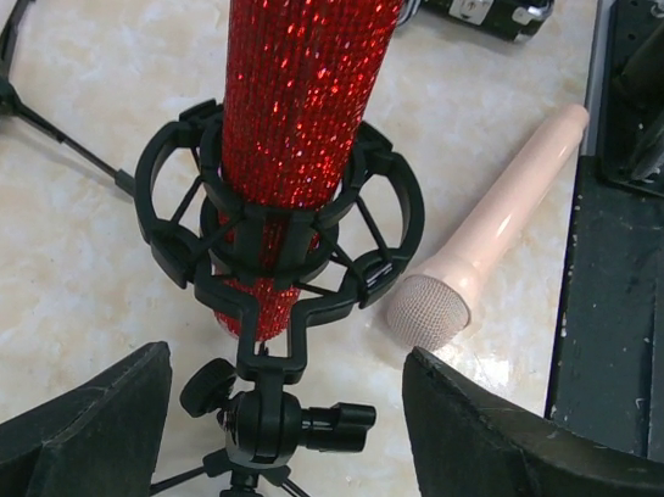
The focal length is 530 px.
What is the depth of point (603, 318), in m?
0.363
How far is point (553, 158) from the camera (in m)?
0.374
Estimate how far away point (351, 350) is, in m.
0.342
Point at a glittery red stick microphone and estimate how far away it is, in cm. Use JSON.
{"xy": [306, 43], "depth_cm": 11.7}
